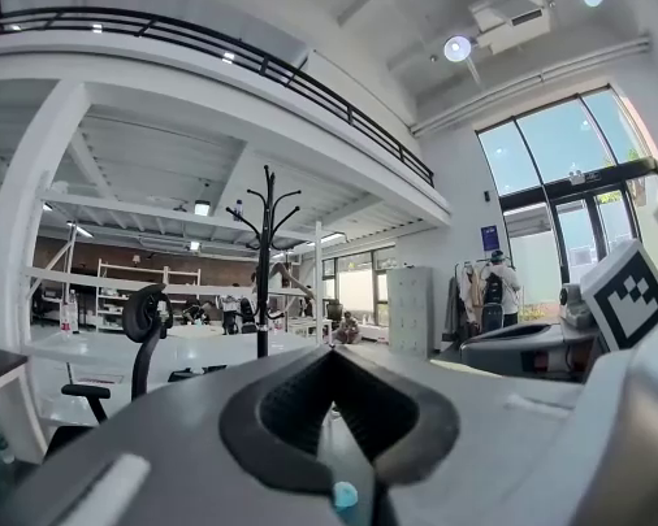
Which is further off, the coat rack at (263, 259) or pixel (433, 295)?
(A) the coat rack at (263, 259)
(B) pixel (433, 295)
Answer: B
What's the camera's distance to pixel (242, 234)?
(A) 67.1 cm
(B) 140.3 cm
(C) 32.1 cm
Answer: B
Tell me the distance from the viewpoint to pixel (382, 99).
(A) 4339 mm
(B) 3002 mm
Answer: B
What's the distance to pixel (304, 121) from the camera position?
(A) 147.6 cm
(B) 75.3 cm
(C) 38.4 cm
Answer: A
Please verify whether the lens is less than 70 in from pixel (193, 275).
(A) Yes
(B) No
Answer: B
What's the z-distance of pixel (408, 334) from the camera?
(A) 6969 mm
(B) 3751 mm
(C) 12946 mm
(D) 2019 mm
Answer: B
